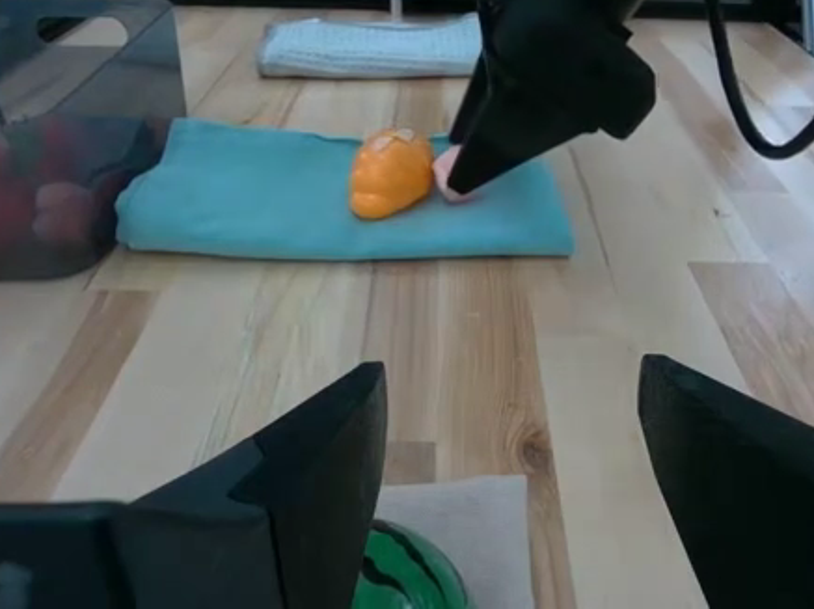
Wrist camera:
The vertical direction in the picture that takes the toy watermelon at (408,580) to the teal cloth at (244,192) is up.
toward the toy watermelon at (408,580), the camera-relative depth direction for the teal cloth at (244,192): closer
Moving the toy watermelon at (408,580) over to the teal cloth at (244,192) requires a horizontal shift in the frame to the left.
